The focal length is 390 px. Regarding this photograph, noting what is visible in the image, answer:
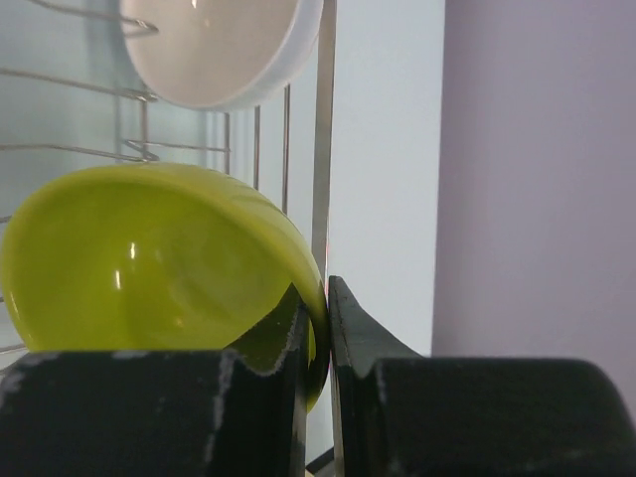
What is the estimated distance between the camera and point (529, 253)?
0.53m

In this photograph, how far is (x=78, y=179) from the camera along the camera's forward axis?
11.3 centimetres

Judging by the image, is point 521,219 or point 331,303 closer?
point 331,303

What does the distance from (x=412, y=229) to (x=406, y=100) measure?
0.16m

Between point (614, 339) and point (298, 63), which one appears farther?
point (614, 339)

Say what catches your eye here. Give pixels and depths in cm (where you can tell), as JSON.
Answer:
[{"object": "white bowl", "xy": [214, 51]}, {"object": "yellow-green bowl", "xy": [150, 258], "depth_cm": 16.5}]

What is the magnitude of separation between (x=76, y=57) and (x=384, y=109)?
31.2cm

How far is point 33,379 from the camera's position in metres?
0.03

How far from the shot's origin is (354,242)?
1.444ft

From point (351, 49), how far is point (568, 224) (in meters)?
0.35

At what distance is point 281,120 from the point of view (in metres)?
0.35

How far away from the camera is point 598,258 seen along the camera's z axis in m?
0.47

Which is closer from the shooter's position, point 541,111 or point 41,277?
point 41,277

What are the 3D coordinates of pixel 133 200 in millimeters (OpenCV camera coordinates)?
(-72, -16, 148)

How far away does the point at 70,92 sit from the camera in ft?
0.77

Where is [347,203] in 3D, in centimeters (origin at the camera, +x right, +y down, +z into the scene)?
(2.7, -4.2, 42.5)

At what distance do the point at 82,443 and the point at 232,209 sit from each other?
0.08 metres

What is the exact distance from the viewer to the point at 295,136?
36.2cm
